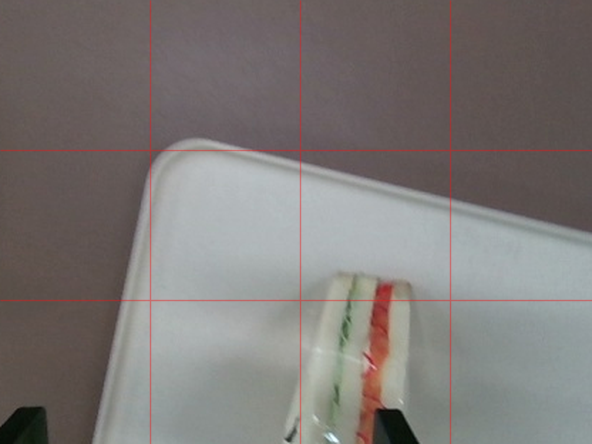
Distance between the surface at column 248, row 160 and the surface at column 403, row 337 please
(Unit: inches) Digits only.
5.6

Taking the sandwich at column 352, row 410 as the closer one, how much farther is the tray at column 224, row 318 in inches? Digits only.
2.6

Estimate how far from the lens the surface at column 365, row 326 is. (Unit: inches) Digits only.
12.5

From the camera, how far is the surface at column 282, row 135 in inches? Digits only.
13.7

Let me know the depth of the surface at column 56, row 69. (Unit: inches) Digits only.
13.8

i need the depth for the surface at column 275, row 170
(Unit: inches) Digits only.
13.7

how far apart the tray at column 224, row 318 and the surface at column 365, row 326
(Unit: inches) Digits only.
3.8

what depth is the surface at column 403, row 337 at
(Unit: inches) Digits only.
12.6

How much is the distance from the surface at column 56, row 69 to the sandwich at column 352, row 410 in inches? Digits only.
11.0

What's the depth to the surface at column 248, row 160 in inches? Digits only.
13.7

